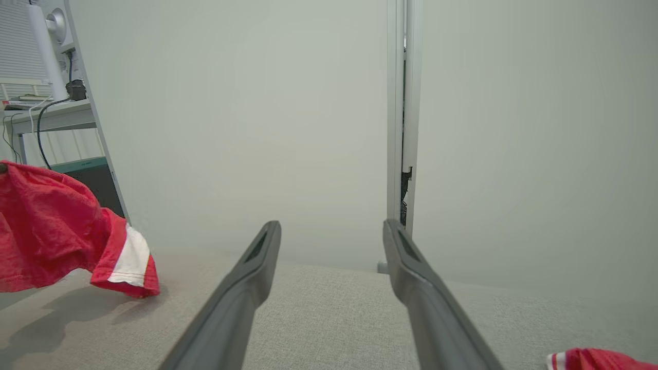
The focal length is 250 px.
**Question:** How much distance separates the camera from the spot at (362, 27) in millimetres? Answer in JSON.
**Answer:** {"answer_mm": 556}

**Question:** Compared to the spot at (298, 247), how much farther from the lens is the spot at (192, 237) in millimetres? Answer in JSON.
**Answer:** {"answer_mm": 117}

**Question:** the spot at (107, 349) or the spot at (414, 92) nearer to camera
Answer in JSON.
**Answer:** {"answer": "spot at (107, 349)"}

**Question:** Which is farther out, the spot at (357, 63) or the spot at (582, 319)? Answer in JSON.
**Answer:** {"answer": "spot at (357, 63)"}

